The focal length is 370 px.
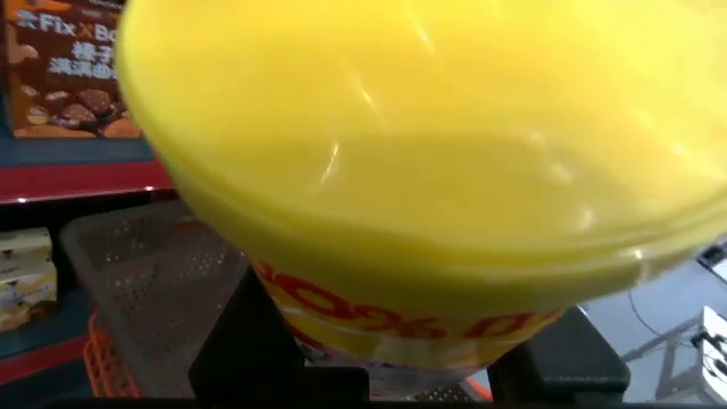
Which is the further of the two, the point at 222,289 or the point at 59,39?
the point at 222,289

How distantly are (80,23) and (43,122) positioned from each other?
0.134 m

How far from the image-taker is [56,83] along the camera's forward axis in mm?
430

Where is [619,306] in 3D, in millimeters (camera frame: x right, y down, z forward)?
(1935, 749, 2729)

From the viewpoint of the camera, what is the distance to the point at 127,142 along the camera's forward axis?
20.54 inches

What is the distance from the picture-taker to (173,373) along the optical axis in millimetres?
463

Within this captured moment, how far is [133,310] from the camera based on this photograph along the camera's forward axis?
49.1cm

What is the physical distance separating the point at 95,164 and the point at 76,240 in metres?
0.098

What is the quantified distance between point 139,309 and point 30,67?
308mm

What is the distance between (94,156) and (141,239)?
0.128 meters

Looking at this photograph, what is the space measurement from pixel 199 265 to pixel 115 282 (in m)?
0.115

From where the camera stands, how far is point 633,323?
8.702 ft

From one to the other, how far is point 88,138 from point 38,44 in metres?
0.129

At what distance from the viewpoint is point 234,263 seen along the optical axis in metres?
0.625

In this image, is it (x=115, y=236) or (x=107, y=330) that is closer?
(x=107, y=330)

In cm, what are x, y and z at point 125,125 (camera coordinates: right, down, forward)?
(-31.5, -10.8, 50.8)

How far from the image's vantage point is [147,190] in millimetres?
537

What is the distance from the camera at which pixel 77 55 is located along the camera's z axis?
1.381 ft

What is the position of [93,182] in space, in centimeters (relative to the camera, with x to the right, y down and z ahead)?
(-34.0, -2.9, 48.2)

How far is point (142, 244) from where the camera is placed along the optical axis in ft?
1.769

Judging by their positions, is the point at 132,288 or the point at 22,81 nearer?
the point at 22,81
